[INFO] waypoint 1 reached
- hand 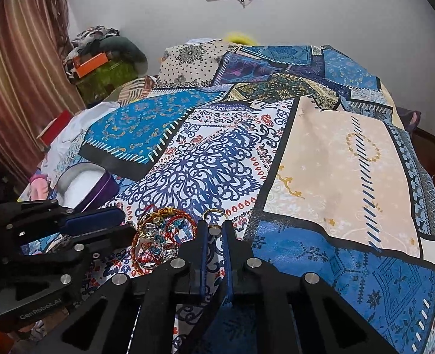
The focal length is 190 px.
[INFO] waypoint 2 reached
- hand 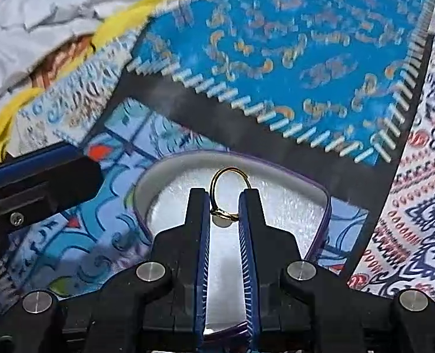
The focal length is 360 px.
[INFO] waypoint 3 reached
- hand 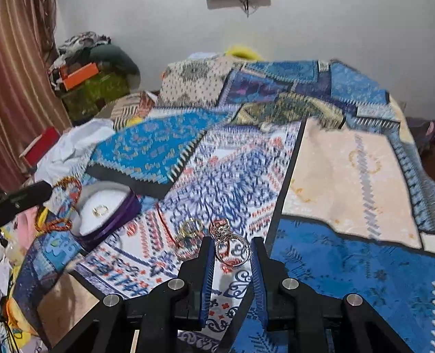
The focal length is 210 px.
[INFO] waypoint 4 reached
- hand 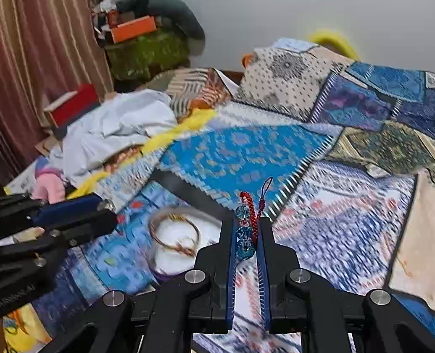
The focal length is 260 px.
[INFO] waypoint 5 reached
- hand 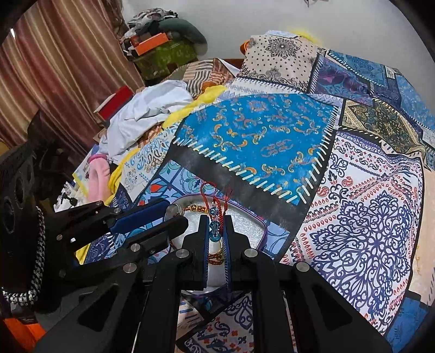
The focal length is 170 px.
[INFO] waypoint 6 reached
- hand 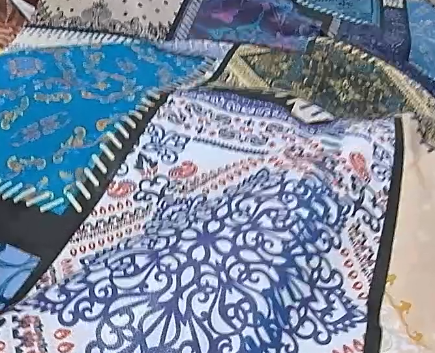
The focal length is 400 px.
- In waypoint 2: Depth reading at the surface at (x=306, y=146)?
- The camera sees the surface at (x=306, y=146) at a depth of 22.8 centimeters.
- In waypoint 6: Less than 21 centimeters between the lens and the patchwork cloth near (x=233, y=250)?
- yes
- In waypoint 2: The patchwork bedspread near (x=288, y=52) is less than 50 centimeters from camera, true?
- yes
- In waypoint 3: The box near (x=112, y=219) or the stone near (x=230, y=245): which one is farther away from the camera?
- Comparing how far the box near (x=112, y=219) and the stone near (x=230, y=245) are from the camera, the farther is the box.
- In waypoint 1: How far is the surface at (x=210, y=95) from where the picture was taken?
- The depth at the surface at (x=210, y=95) is 39.6 centimeters.
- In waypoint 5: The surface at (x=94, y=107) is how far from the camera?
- The distance from the camera to the surface at (x=94, y=107) is 124.0 centimeters.
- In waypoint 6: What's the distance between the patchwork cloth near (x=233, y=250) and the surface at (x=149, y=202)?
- The estimated distance from the surface at (x=149, y=202) to the patchwork cloth near (x=233, y=250) is 8.6 centimeters.
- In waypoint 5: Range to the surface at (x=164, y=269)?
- Looking through the camera, the surface at (x=164, y=269) is about 6.6 centimeters away.
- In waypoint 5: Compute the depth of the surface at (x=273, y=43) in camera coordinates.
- The estimated depth of the surface at (x=273, y=43) from the camera is 36.7 centimeters.
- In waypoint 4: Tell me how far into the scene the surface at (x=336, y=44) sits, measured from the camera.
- The surface at (x=336, y=44) has a depth from the camera of 120.9 centimeters.
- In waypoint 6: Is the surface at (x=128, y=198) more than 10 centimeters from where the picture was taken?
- yes
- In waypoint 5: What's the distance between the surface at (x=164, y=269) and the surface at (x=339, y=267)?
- The Euclidean distance from the surface at (x=164, y=269) to the surface at (x=339, y=267) measures 12.6 centimeters.
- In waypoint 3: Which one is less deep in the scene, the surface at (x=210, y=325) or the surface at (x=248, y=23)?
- From the camera's viewpoint, the closer of the surface at (x=210, y=325) and the surface at (x=248, y=23) is the surface at (x=210, y=325).
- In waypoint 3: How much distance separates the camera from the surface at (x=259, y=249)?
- The depth at the surface at (x=259, y=249) is 10.1 centimeters.
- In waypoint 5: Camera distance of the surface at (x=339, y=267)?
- The range from the camera to the surface at (x=339, y=267) is 8.9 centimeters.
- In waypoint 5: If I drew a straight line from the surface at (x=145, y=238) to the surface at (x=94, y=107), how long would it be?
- The real-world distance between the surface at (x=145, y=238) and the surface at (x=94, y=107) is approximately 174.5 centimeters.
